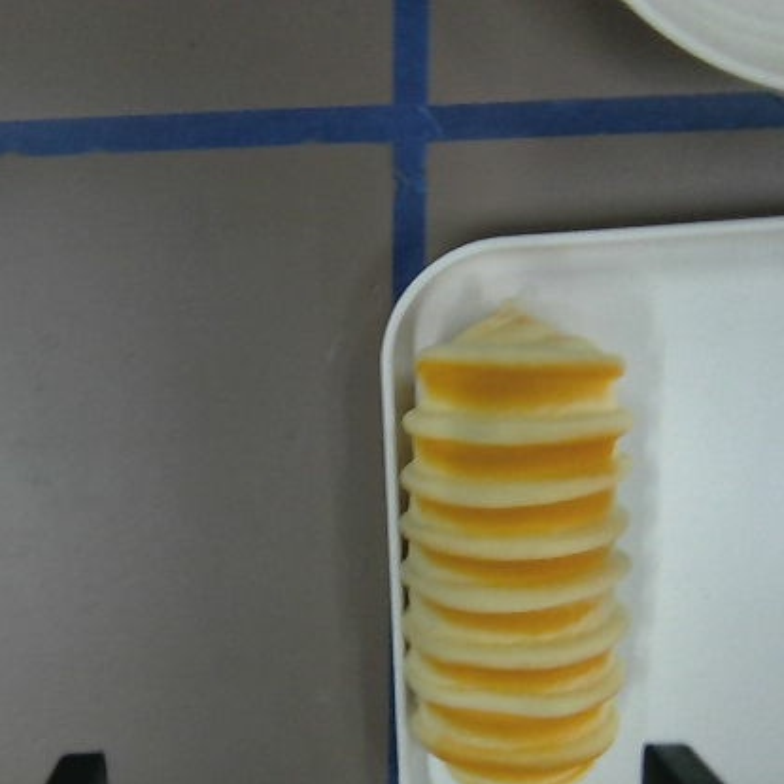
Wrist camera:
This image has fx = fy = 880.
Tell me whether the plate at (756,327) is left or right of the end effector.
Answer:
right
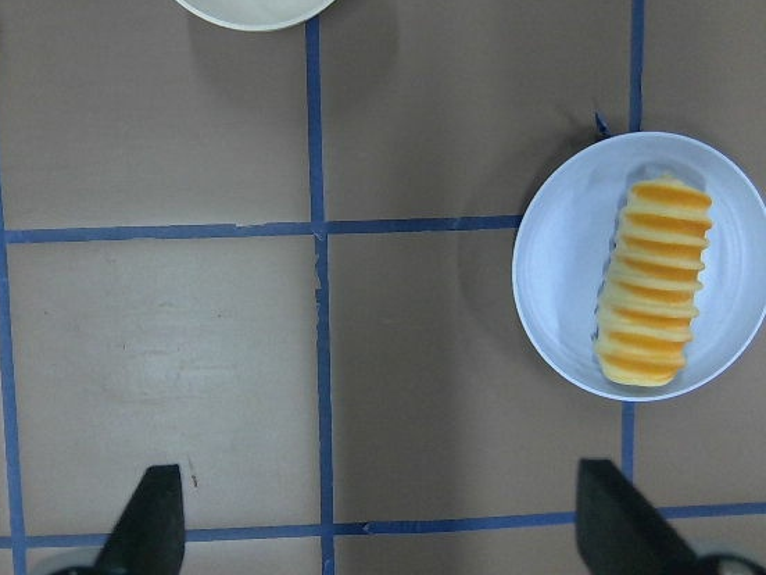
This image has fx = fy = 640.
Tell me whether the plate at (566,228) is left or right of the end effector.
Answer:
right
